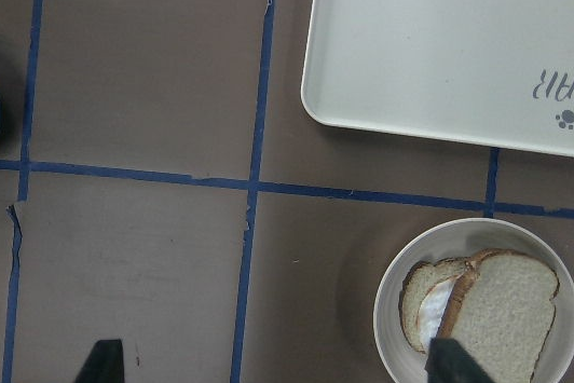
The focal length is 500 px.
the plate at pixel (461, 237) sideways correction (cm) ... right by 21.5
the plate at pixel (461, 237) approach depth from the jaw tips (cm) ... 34.2
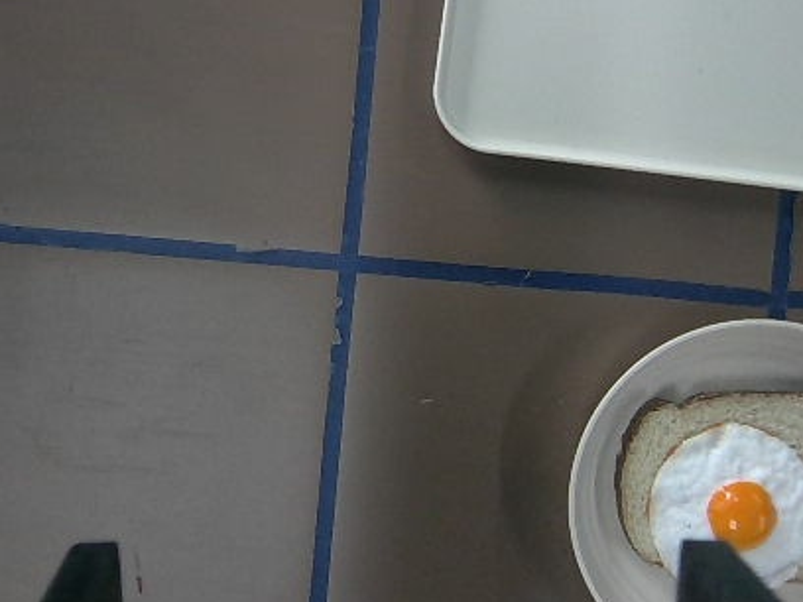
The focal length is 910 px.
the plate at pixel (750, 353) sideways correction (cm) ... right by 21.9
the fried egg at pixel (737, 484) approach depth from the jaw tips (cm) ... 31.3
